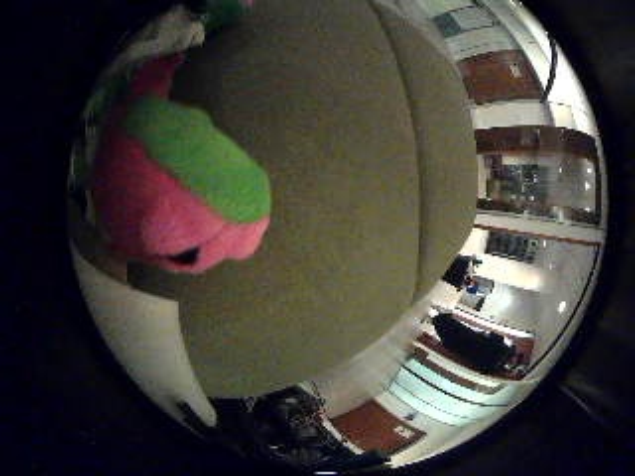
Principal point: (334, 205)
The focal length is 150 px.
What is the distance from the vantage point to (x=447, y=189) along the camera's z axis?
10.38 inches

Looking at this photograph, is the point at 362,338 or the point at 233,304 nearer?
the point at 233,304

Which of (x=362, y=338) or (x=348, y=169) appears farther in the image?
(x=362, y=338)

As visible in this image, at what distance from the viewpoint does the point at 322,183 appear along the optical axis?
11.9 cm

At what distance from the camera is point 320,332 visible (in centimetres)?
13.3

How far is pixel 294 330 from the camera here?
117 mm

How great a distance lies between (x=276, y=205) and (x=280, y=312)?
96 mm

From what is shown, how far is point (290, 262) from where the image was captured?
0.364 ft

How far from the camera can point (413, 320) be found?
1.350 m

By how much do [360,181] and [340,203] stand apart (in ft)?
0.097

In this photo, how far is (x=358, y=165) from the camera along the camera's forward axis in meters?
0.136

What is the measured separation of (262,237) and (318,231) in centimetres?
4.4

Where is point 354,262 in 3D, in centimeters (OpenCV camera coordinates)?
(1.8, 6.1, 14.5)

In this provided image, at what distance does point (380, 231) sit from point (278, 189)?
11.5cm

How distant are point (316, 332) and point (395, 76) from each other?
34.1 cm

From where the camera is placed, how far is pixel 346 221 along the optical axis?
0.135 meters

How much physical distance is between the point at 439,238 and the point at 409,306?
0.152 m

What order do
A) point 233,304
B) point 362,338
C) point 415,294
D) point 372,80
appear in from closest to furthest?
point 233,304
point 372,80
point 362,338
point 415,294

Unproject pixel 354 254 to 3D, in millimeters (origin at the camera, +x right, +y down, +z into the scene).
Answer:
(18, 52, 144)

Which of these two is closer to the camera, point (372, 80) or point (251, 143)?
point (251, 143)

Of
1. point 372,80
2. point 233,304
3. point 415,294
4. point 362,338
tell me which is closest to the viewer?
point 233,304

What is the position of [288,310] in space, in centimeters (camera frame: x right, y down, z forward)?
(-4.3, 9.7, 11.2)

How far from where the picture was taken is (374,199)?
0.151 metres
